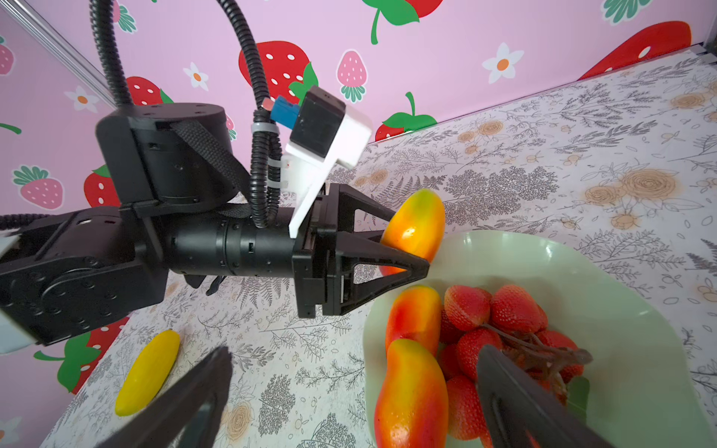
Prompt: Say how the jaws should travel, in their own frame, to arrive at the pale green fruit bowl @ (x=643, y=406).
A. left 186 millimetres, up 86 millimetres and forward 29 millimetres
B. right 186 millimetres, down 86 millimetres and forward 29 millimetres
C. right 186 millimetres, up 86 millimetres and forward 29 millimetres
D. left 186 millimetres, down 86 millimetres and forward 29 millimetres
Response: B.

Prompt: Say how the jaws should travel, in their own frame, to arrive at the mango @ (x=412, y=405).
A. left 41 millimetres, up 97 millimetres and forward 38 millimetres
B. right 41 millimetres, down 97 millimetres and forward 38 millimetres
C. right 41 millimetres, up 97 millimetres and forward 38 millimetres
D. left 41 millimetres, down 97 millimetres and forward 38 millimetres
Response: B.

